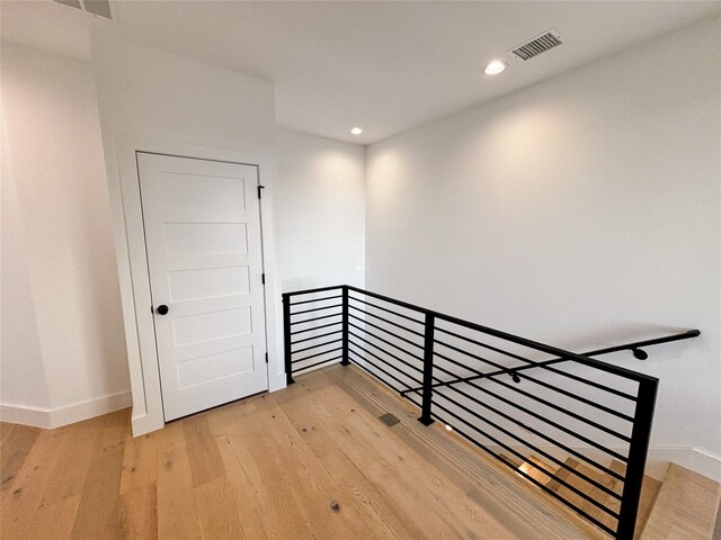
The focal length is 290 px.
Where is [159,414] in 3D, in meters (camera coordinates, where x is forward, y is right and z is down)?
(2.15, -1.48, 1.07)

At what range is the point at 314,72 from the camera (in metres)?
2.23

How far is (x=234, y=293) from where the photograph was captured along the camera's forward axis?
2.38 metres

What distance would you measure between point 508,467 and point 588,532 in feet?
1.53

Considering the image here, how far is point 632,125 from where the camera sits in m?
1.98

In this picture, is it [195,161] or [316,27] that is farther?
[195,161]

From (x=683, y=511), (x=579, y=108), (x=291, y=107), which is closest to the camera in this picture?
(x=683, y=511)

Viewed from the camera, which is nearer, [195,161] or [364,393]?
[195,161]

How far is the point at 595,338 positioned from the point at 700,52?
190cm

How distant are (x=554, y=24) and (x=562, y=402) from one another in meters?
2.76

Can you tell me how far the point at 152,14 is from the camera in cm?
164

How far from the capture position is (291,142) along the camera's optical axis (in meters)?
3.53

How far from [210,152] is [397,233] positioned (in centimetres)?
236

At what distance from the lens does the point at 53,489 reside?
5.55ft

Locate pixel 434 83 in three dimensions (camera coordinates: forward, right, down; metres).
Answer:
(2.41, 0.61, -1.54)

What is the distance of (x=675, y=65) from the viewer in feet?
5.91

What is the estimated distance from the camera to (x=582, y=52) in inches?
78.7

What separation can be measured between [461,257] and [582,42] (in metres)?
1.87

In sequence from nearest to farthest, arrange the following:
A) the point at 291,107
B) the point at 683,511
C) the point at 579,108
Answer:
1. the point at 683,511
2. the point at 579,108
3. the point at 291,107

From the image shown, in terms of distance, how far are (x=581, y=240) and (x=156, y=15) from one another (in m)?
3.19

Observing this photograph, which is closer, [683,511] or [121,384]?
[683,511]

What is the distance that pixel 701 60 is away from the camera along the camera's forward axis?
5.65 feet

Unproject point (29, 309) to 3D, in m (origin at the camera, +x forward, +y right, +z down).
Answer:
(2.10, -2.38, 0.29)
